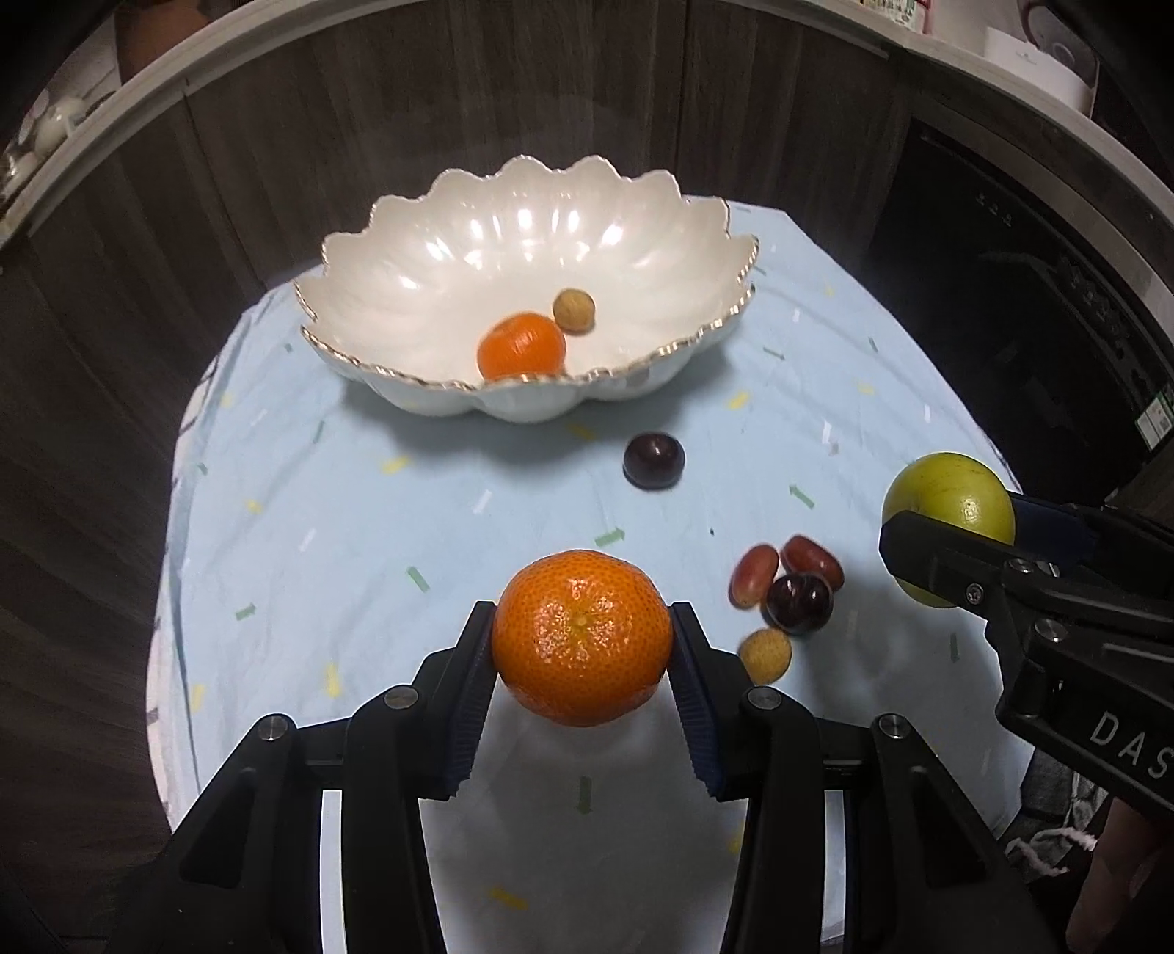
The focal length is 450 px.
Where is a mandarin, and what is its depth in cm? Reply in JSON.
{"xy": [580, 624], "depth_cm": 9.6}
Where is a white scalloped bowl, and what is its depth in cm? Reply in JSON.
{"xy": [405, 299], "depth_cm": 28.5}
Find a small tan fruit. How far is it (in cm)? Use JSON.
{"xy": [572, 310], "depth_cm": 25.3}
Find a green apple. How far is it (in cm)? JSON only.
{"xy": [952, 488], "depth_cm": 9.4}
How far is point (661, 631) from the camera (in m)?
0.103
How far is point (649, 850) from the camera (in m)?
0.132
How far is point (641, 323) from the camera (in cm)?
27.3
